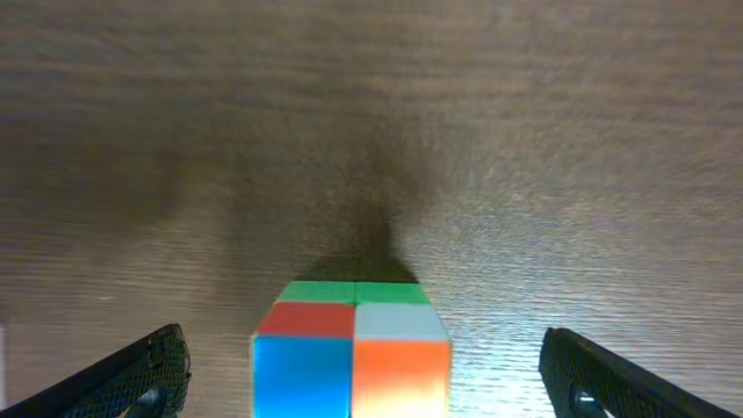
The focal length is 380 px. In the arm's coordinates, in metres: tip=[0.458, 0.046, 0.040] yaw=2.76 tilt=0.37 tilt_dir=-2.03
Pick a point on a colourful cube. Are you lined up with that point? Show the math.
Colourful cube: pixel (352, 344)
Spot straight below the gripper: (367, 345)
Gap right in the picture ≈ -0.004 m
Gap up in the picture ≈ 0.001 m
Picture right, in the arm's axes = (cos(yaw), sin(yaw)) = (cos(2.76), sin(2.76)) = (-0.928, 0.372)
Picture up, in the arm's axes = (-sin(yaw), cos(yaw)) = (-0.372, -0.928)
Move = gap right · picture right + gap up · picture up = -0.004 · (-0.928, 0.372) + 0.001 · (-0.372, -0.928) = (0.003, -0.002) m
Goal = tip + move = (0.458, 0.046) + (0.003, -0.002) = (0.461, 0.044) m
Distance to move = √(0.003² + (-0.002)²) = 0.004 m
Lined up (within 0.02 m)? 0.004 < 0.02, so yes
